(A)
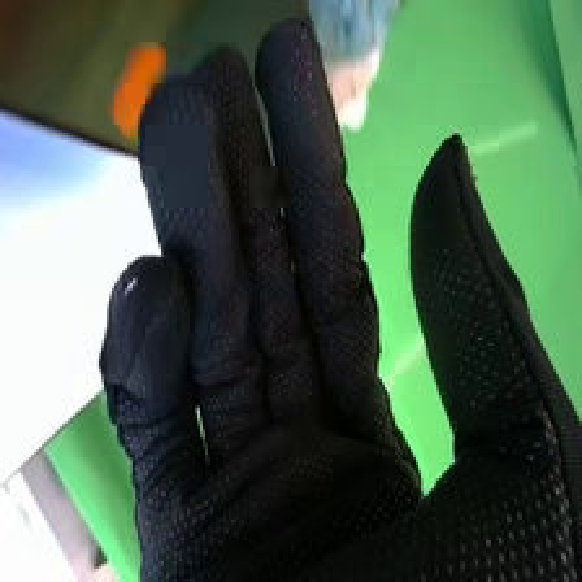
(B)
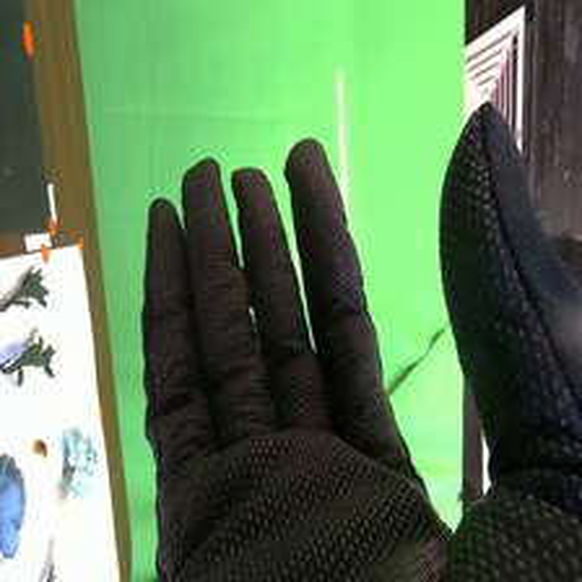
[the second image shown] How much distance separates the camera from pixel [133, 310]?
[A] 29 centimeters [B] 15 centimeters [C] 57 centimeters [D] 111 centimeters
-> C
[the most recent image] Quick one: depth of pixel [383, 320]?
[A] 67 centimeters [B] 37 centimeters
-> A
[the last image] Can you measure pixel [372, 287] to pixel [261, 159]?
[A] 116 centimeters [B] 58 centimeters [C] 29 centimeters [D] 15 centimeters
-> C
